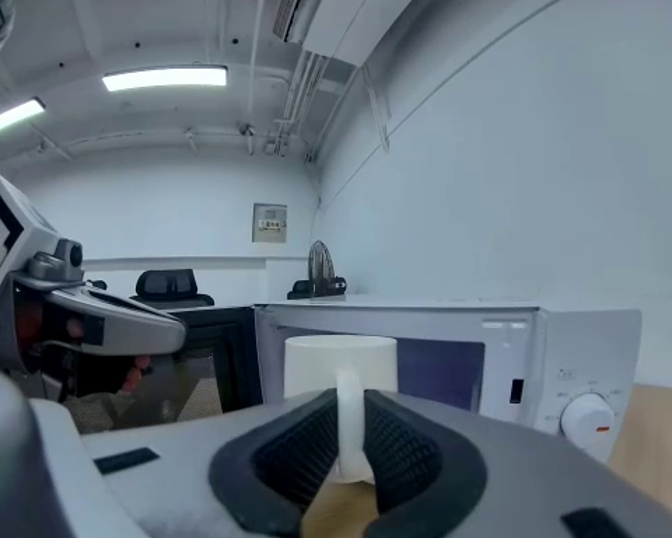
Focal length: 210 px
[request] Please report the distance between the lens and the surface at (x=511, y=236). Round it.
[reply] 63 cm
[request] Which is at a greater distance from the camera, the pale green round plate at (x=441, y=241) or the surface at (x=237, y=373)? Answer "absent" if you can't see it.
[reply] absent
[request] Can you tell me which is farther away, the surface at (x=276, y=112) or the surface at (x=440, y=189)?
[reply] the surface at (x=276, y=112)
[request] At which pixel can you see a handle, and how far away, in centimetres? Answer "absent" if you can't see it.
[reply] (x=350, y=415), 10 cm
